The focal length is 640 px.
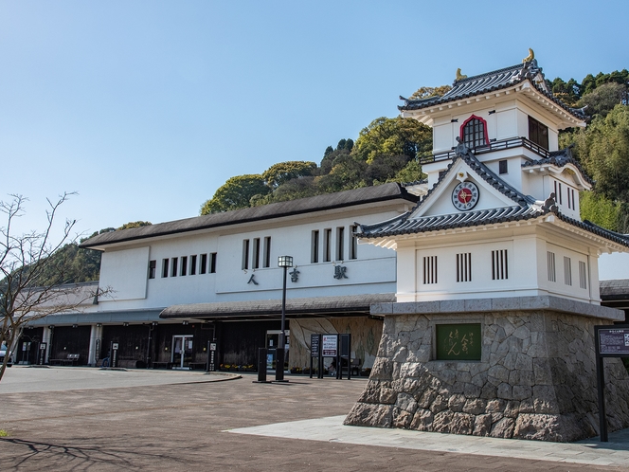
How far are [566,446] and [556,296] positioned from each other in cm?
317

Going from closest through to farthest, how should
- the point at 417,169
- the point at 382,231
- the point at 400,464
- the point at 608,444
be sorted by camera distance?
the point at 400,464, the point at 608,444, the point at 382,231, the point at 417,169

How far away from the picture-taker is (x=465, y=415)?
39.1 ft

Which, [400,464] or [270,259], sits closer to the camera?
[400,464]

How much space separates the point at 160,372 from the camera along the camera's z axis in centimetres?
3246

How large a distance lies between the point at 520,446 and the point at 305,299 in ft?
67.1

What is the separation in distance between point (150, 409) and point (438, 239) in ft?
27.1

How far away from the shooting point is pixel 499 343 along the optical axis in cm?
1203

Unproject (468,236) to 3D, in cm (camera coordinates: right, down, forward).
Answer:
(312, 1, 1292)

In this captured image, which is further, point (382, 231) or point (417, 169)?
point (417, 169)

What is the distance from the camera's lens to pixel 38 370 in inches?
1377

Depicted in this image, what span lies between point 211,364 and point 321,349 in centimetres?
1082

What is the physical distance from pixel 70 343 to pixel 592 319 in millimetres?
38530

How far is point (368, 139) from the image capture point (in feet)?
257

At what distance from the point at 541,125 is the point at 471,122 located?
1.80 meters

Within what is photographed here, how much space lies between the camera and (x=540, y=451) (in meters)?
9.85

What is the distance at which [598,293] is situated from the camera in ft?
47.1

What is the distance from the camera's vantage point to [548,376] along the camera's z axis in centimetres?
1126

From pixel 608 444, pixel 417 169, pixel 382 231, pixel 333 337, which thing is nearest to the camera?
pixel 608 444

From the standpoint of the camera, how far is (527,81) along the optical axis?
531 inches

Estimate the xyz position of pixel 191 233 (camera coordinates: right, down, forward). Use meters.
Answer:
(-7.06, -0.14, 37.78)

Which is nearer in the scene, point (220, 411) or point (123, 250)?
point (220, 411)

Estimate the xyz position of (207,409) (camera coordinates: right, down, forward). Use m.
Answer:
(-2.59, 4.25, 15.96)
